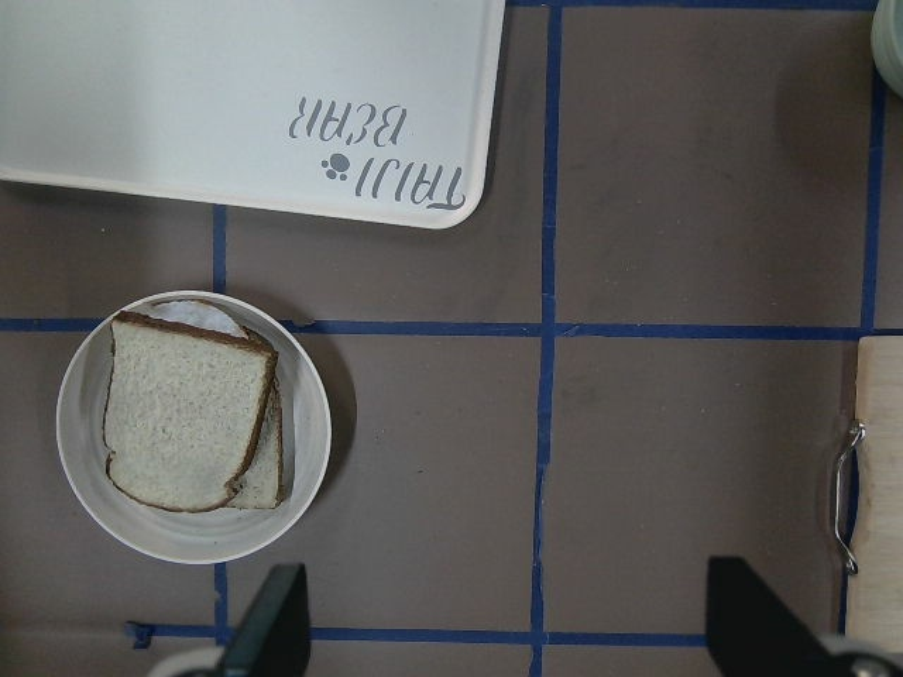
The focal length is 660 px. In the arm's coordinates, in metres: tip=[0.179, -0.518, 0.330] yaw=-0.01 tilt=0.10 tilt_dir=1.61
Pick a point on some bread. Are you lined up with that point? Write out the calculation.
Bread: at (189, 387)
Going straight down, the gripper lands at: (474, 410)
Error right in the picture ≈ -0.194 m
Error up in the picture ≈ 0.025 m
Picture right, in the arm's axes = (cos(yaw), sin(yaw)) = (cos(-0.01), sin(-0.01)) = (1.000, -0.010)
Picture up, in the arm's axes = (-sin(yaw), cos(yaw)) = (0.010, 1.000)
Move = error right × picture right + error up × picture up = -0.194 × (1.000, -0.010) + 0.025 × (0.010, 1.000) = (-0.194, 0.027) m
Target = tip + move = (0.179, -0.518) + (-0.194, 0.027) = (-0.015, -0.491) m
Distance to move = √((-0.194)² + 0.027²) = 0.196 m
Lined up (within 0.02 m)? 0.196 ≥ 0.02, so no
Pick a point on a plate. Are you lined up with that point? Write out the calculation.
Plate: at (223, 535)
Going straight down, the gripper lands at: (474, 410)
Error right in the picture ≈ -0.190 m
Error up in the picture ≈ -0.090 m
Picture right, in the arm's axes = (cos(yaw), sin(yaw)) = (cos(-0.01), sin(-0.01)) = (1.000, -0.010)
Picture up, in the arm's axes = (-sin(yaw), cos(yaw)) = (0.010, 1.000)
Move = error right × picture right + error up × picture up = -0.190 × (1.000, -0.010) + (-0.090) × (0.010, 1.000) = (-0.191, -0.088) m
Target = tip + move = (0.179, -0.518) + (-0.191, -0.088) = (-0.012, -0.606) m
Distance to move = √((-0.191)² + (-0.088)²) = 0.210 m
Lined up (within 0.02 m)? 0.210 ≥ 0.02, so no
